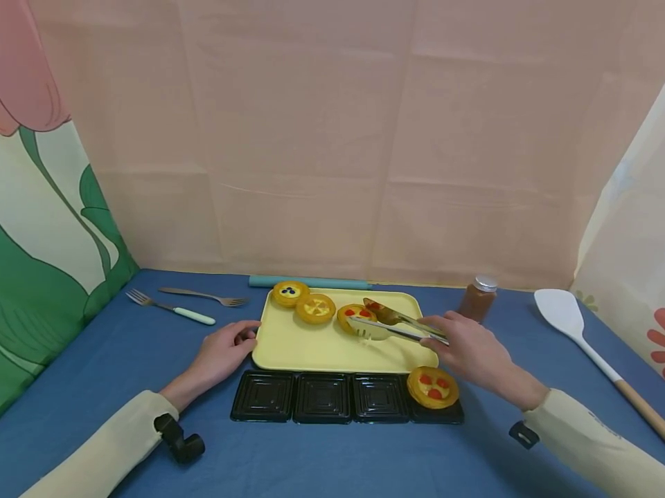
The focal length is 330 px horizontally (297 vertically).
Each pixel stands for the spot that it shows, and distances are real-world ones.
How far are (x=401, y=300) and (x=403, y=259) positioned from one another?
0.334ft

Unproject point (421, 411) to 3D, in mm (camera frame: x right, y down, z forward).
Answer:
(130, 262, 472)

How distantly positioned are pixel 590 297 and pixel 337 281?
23.14 inches

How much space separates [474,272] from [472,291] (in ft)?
0.402

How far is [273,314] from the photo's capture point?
0.626 meters

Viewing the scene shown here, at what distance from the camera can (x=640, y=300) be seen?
608 mm

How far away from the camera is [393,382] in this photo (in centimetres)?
51.1

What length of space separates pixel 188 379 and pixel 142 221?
14.83 inches

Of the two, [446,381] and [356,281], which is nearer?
[446,381]

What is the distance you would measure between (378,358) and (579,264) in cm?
59.7

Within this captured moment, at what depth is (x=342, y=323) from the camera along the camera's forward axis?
1.947 ft

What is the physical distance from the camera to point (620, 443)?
319mm

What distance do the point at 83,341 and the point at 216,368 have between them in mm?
274

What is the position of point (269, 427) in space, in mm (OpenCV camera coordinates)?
(-83, 265, 443)

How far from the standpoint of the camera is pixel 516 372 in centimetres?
39.1

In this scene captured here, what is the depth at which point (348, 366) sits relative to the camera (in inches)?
20.96

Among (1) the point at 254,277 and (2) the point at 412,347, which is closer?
(2) the point at 412,347

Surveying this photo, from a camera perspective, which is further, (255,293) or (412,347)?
(255,293)

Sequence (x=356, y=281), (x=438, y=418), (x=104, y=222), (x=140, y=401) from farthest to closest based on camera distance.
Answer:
(x=356, y=281) > (x=104, y=222) > (x=438, y=418) > (x=140, y=401)

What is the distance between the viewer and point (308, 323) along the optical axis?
61.2 centimetres

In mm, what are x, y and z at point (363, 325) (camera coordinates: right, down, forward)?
(54, 148, 568)

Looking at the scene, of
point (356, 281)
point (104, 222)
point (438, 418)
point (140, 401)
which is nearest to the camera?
point (140, 401)

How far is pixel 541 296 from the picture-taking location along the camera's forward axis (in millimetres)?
701
